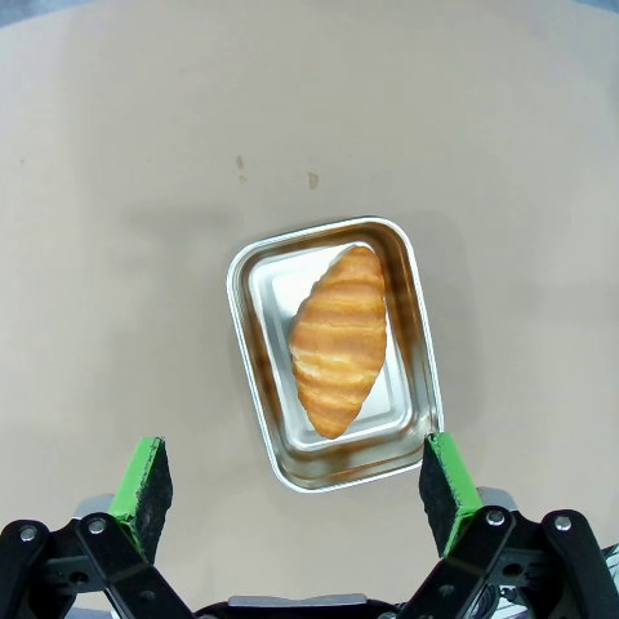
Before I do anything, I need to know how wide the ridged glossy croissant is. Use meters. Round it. ~0.07 meters
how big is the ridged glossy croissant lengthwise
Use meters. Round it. ~0.13 meters
